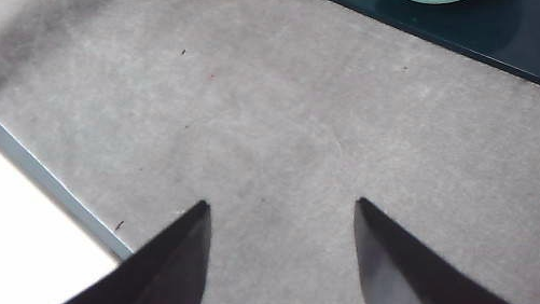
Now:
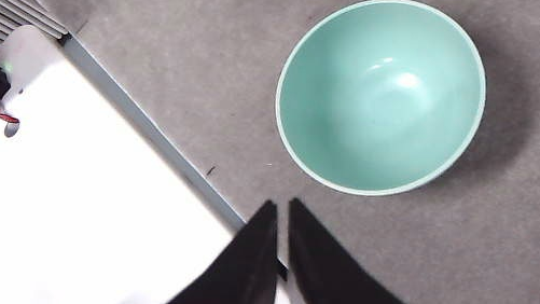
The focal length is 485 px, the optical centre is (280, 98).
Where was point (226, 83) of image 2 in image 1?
[135, 140]
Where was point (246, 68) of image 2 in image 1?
[154, 125]
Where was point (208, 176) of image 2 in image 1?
[117, 230]
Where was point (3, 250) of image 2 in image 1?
out of view
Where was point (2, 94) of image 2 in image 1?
out of view
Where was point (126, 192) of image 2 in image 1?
[33, 256]
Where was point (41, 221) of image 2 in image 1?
out of view
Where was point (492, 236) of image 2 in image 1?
hidden
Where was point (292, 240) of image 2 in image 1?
on the gripper
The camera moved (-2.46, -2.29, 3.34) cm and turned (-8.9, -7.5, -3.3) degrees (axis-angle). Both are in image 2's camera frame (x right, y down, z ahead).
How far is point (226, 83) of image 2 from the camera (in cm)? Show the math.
Same point in image 1: (135, 140)
Lens distortion: small
Corrected for the turn = (135, 140) rotated by (8.9, 7.5, 3.3) degrees = (202, 58)
Disparity in y = 58 − 83 = -25 px
Pixels from centre = 58 − 98 = -40 px
Depth = (focal length × move down − pixels from centre × move ahead) ÷ disparity = (485 × (-2.29) − (-40) × 3.34) ÷ (-25) = (-1110.65 − (-133.6)) ÷ (-25) = -977.05 ÷ (-25) = 39.1 cm
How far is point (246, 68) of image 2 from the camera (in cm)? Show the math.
Same point in image 1: (154, 125)
Lens distortion: small
Corrected for the turn = (154, 125) rotated by (8.9, 7.5, 3.3) degrees = (220, 44)
Disparity in x = 220 − 246 = -26 px
Pixels from centre = 220 − 280 = -60 px
Depth = (focal length × move right − pixels from centre × move ahead) ÷ disparity = (485 × (-2.46) − (-60) × 3.34) ÷ (-26) = (-1193.1 − (-200.4)) ÷ (-26) = -992.7 ÷ (-26) = 38.2 cm
